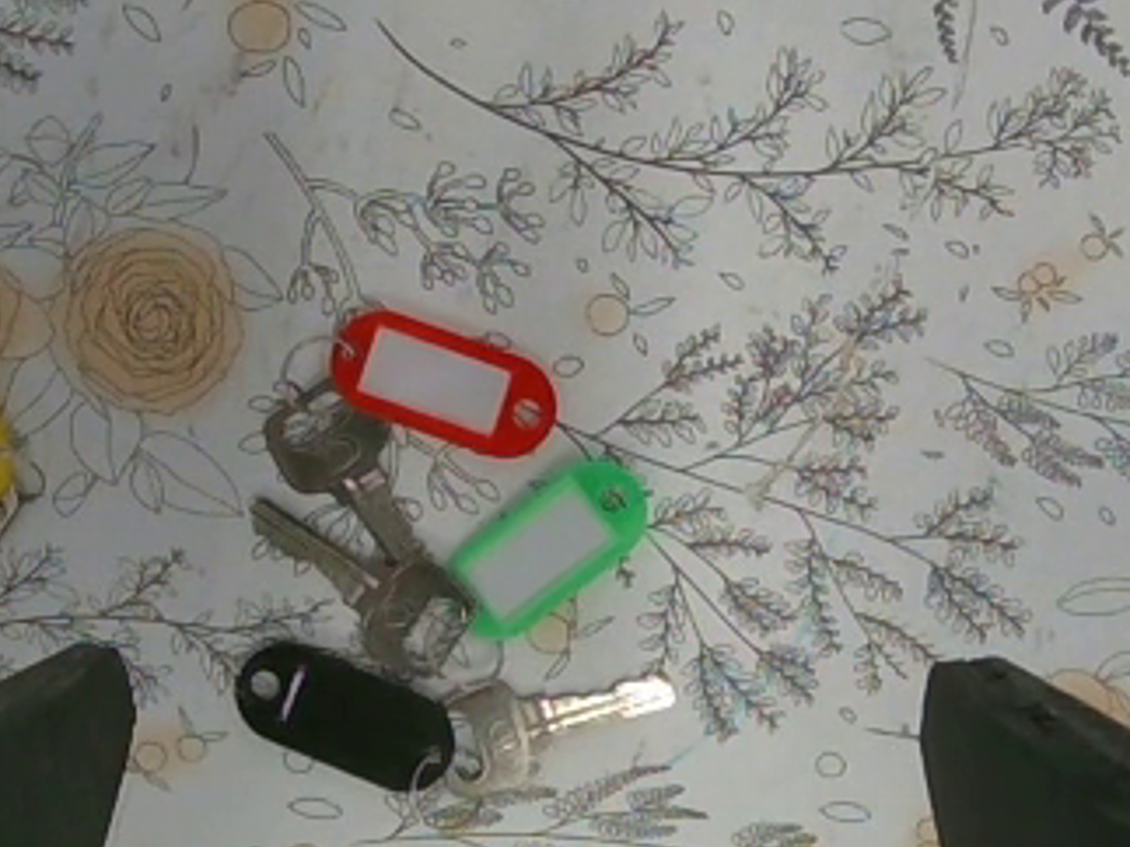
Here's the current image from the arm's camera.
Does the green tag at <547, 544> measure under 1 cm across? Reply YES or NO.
NO
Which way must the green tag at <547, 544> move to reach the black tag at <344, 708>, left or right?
Left
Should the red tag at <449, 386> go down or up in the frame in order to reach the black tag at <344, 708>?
Down
